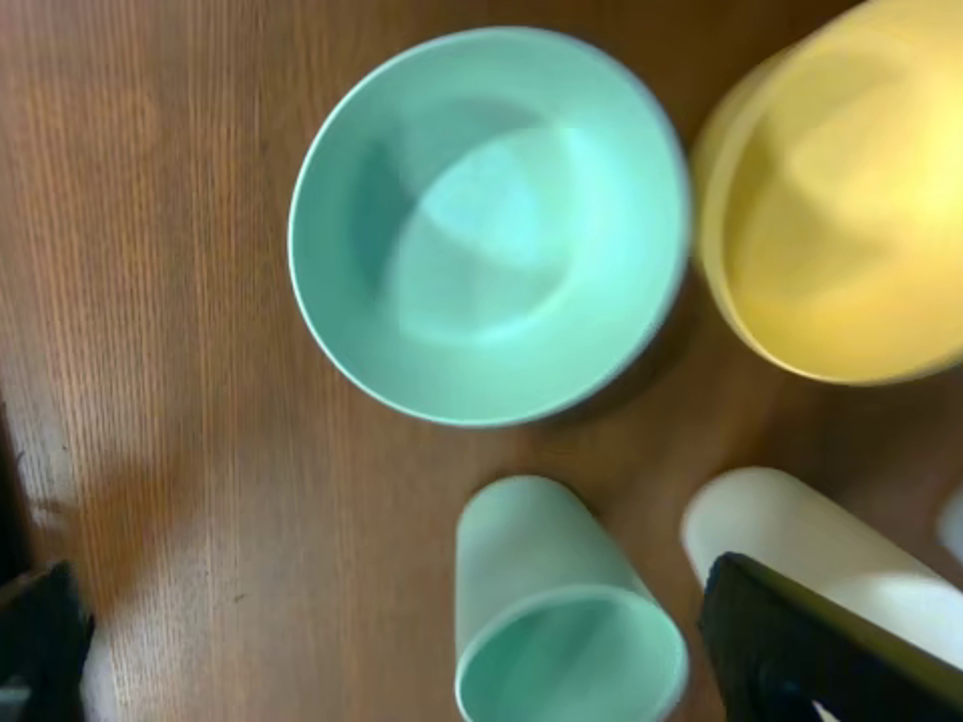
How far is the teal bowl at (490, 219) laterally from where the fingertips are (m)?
0.033 m to the right
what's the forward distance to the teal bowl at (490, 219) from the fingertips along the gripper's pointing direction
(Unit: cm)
16.8 cm
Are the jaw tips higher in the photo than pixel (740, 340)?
no
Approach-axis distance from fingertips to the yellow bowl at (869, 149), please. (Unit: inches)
6.9 in
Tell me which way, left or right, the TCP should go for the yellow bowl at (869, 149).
right
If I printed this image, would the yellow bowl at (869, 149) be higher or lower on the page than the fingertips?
higher
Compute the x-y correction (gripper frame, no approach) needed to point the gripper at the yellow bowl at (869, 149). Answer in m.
0.171 m to the right, 0.039 m up
